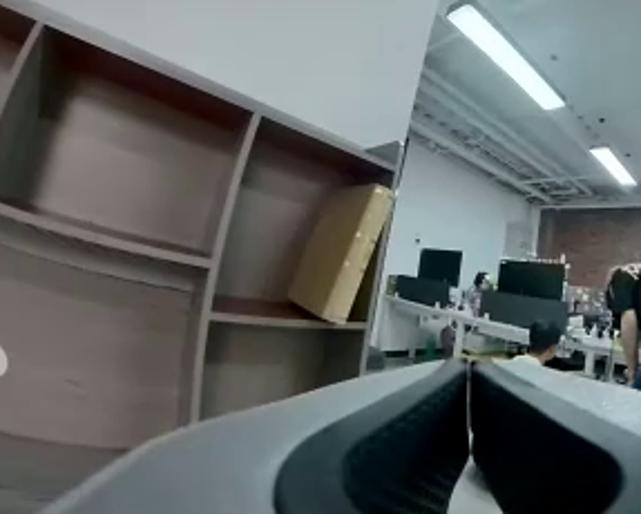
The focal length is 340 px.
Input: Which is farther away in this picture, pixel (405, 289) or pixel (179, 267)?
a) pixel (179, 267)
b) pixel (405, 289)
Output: b) pixel (405, 289)
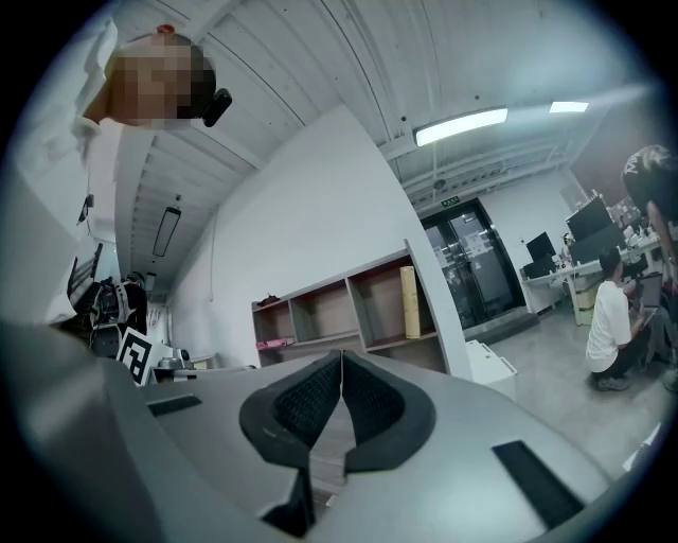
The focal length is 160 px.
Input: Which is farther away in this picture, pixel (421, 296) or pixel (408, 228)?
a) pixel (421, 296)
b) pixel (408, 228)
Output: b) pixel (408, 228)
